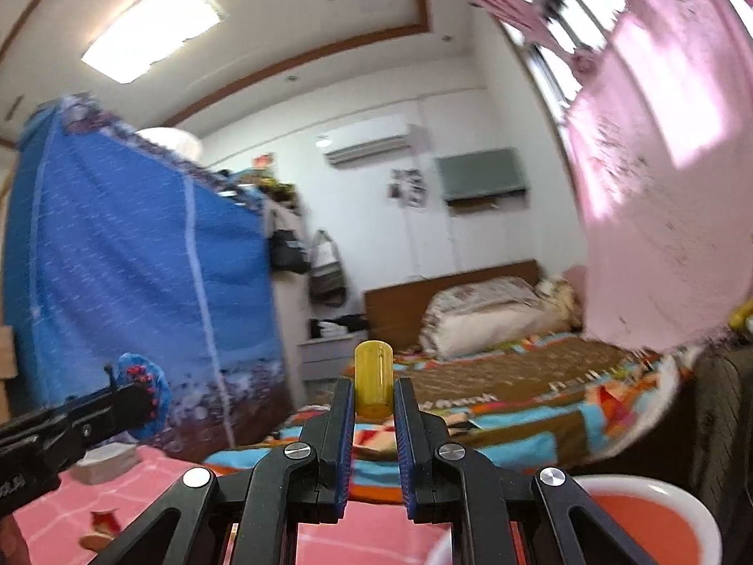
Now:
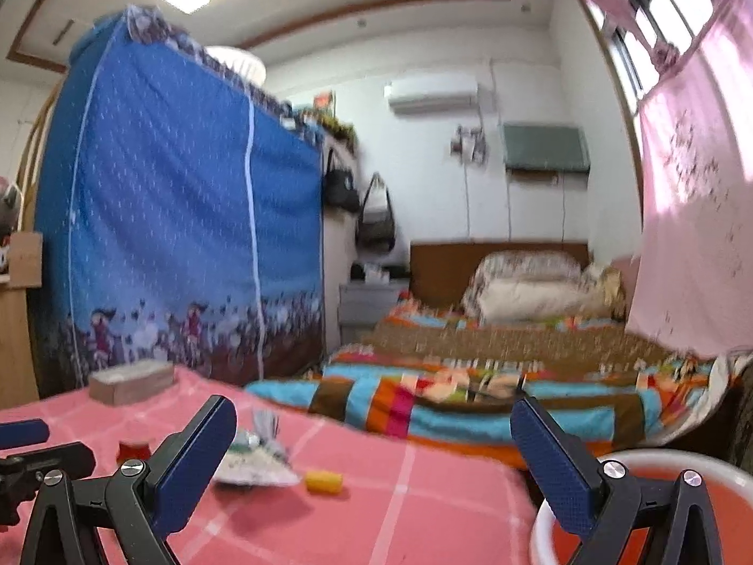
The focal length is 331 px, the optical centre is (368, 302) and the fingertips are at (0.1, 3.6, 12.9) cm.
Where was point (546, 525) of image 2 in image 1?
[440, 563]
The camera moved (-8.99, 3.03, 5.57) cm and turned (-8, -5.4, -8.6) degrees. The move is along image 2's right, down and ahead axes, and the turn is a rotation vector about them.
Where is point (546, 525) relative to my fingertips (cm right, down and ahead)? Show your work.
Match in image 1: (440, 563)
Lens distortion: too large to triangulate
Estimated depth ≈ 18.9 cm
Right of the camera ≈ 14.2 cm
Down from the camera ≈ 17.8 cm
From the fingertips = (right, down, depth) − fingertips = (14.2, 17.8, 18.9) − (0.1, 3.6, 12.9) = (14.1, 14.2, 6.0) cm
Between the fingers? no
